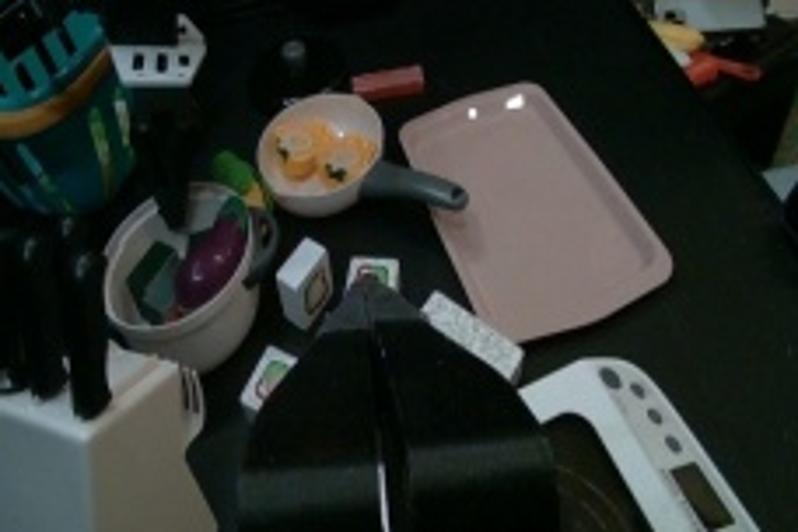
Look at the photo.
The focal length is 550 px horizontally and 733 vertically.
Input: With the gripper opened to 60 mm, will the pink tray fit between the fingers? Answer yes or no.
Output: No
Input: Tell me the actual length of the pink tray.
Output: I'd guess 203 mm.
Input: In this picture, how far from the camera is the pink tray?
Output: 424 mm.
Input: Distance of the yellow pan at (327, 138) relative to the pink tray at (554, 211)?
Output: That's roughly 201 mm.
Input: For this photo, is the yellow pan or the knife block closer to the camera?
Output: It's the knife block.
